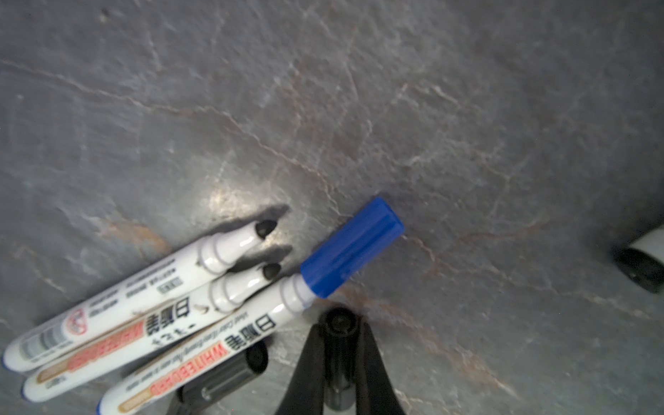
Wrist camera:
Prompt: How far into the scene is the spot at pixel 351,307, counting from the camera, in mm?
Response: That's 94mm.

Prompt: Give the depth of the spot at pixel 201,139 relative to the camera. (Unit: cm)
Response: About 7.8cm from the camera.

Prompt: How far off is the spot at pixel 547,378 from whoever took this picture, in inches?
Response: About 3.8in from the camera.

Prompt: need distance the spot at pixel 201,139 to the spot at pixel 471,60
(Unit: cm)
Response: Best guess: 8.4cm.

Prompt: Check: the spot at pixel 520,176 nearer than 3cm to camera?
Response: No.

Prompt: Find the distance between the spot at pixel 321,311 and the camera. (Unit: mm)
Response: I'd estimate 96mm.

